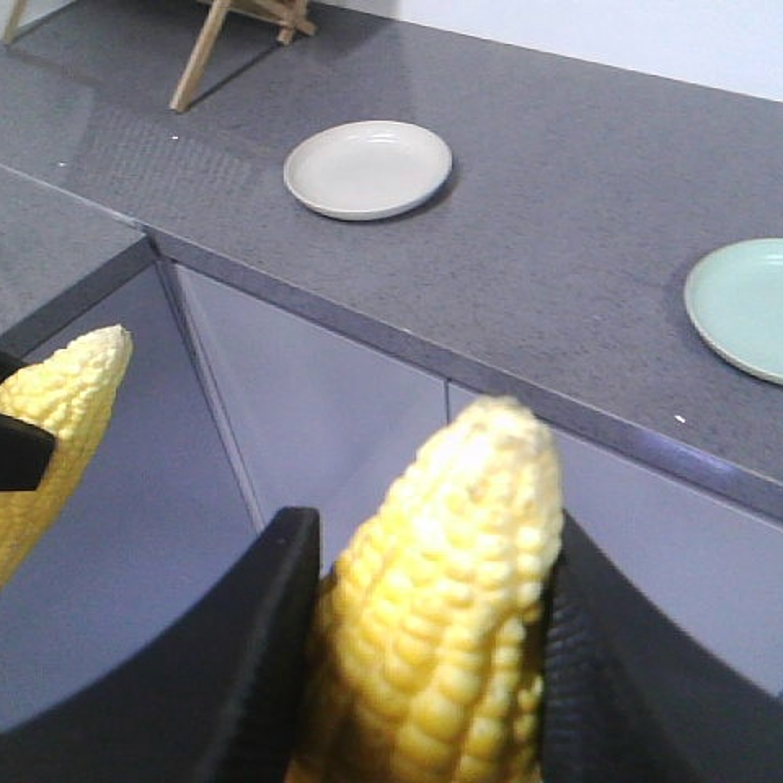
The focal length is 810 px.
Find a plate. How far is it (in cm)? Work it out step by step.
Pixel: (372, 170)
Edge pixels: (284, 170), (449, 170)
Span in pixels = 449 - 284 = 165 px
True span ≈ 19.3 cm
Depth = focal length · true span / span in pixels = 810 · 19.3 / 165 = 94.7 cm
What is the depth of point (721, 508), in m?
0.69
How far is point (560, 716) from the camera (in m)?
0.10
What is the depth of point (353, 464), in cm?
103.8
